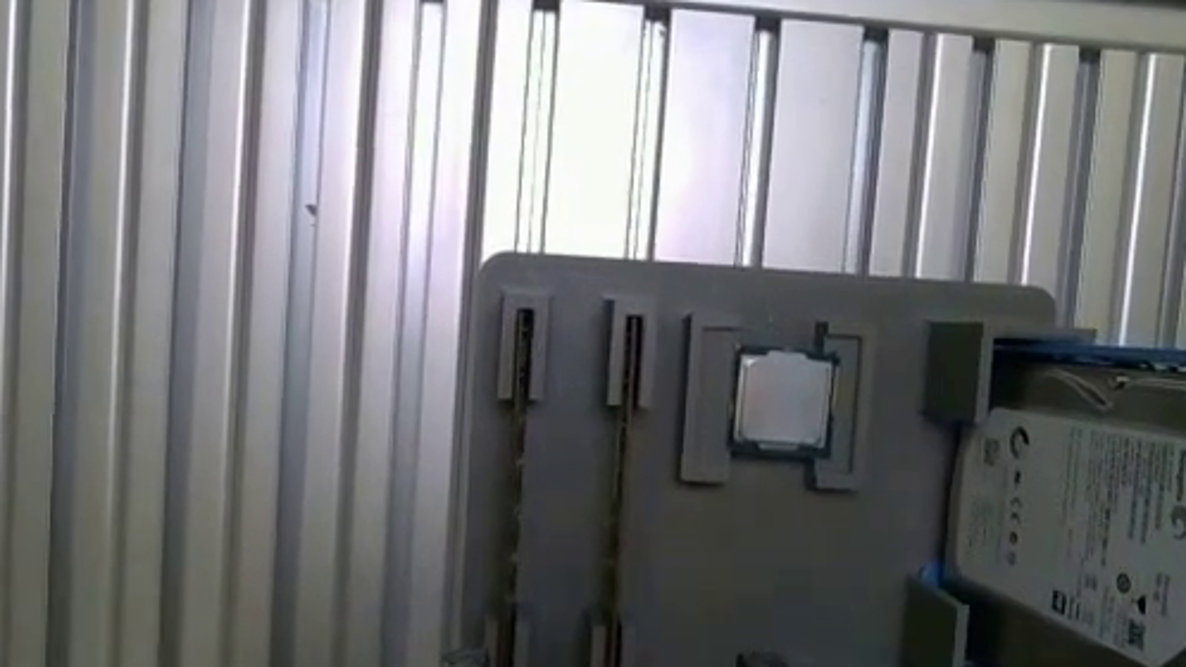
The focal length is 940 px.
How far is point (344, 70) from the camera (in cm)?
32.6
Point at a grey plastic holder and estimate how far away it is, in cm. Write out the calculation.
Pixel: (779, 556)
Endpoints: (463, 528), (937, 556)
Size in pixels = √((937 − 463)² + (556 − 528)²) = 475 px
Real size ≈ 17.0 cm
Depth = focal length × real size / size in pixels = 940 × 17.0 / 475 = 33.6 cm
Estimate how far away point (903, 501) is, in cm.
33.5
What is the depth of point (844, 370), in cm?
32.2
